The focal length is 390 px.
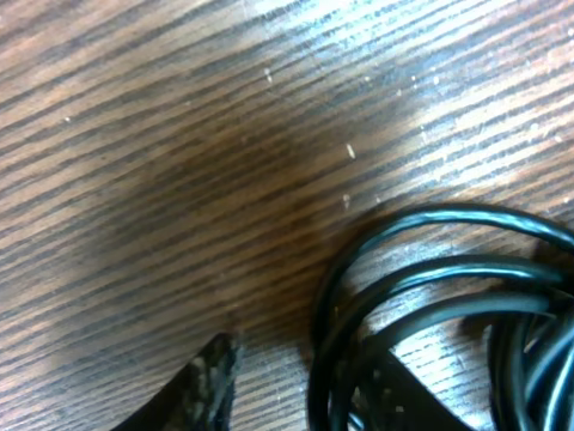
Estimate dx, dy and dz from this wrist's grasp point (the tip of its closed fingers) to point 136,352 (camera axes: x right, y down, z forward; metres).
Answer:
(-0.040, 0.001, 0.003)

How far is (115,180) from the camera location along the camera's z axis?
8.6 cm

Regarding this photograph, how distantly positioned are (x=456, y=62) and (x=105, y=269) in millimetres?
89

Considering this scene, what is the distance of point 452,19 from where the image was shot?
74mm

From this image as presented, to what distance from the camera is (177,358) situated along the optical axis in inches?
3.88

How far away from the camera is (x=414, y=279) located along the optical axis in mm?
86

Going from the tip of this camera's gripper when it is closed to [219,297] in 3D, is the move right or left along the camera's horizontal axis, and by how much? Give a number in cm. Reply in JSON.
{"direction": "left", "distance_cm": 1.9}

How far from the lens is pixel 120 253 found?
9.1cm

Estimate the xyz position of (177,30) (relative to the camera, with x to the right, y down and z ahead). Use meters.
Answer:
(-0.021, -0.036, 0.077)

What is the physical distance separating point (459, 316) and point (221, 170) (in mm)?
61

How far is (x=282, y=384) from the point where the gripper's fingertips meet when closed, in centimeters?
1.2

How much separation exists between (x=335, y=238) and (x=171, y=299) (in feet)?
0.137

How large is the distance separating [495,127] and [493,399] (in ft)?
0.205

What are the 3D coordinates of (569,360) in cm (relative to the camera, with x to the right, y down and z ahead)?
(6.1, 3.2, 8.1)

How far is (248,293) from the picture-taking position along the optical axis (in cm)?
9.2

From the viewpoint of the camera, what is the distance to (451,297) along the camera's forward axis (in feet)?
0.300

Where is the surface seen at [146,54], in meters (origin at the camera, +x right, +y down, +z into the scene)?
(-0.028, -0.032, 0.078)

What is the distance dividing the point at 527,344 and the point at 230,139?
8.1 cm

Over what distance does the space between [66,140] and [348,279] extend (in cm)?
6.9

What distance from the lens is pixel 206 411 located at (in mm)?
71

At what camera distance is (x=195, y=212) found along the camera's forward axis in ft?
0.286
